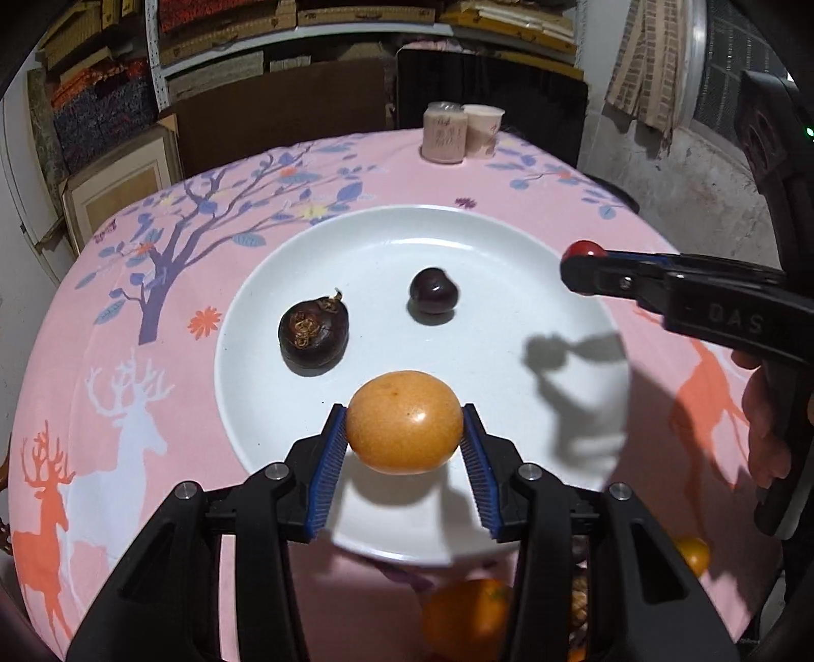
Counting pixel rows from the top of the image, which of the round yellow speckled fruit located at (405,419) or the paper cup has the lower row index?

The paper cup

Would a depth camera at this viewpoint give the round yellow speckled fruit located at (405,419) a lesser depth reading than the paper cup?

Yes

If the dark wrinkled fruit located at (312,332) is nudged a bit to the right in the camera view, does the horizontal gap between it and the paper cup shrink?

Yes

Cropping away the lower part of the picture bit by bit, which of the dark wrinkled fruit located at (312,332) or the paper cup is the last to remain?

The paper cup

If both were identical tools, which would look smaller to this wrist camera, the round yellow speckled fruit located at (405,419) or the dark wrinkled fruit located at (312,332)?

The dark wrinkled fruit

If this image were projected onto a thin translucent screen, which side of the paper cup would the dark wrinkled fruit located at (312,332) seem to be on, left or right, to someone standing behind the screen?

Right

